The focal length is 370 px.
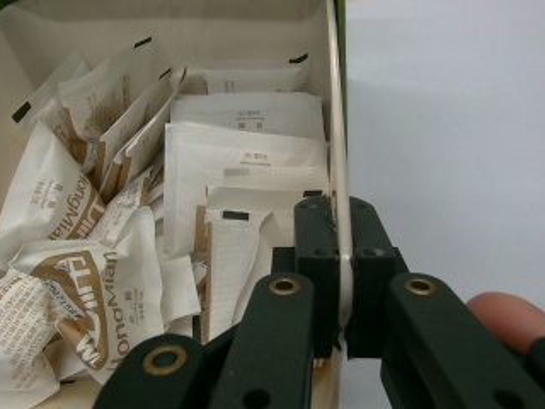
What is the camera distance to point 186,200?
0.14 metres

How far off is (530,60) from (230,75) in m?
0.23

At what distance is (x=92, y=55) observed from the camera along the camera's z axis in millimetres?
178

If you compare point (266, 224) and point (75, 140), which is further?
point (75, 140)

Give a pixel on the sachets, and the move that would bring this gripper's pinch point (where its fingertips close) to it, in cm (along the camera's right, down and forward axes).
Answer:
[239, 161], offset (-3.0, -2.3, 3.2)

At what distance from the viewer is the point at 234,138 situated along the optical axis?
0.490ft

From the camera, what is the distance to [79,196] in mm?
159

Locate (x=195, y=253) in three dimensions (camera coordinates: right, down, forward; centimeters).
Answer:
(-3.0, 1.9, 14.9)

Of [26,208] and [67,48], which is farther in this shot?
[67,48]

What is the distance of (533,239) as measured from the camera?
7.08 inches

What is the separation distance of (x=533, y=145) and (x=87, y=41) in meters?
0.25

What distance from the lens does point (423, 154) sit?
0.739ft

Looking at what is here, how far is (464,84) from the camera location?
25.7cm

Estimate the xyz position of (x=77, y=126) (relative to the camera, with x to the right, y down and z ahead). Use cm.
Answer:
(-8.6, -3.4, 17.1)

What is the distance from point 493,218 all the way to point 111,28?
8.31 inches

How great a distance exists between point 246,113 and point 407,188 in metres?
0.11

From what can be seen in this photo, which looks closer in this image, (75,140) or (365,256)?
(365,256)

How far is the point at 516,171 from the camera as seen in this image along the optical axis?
206mm
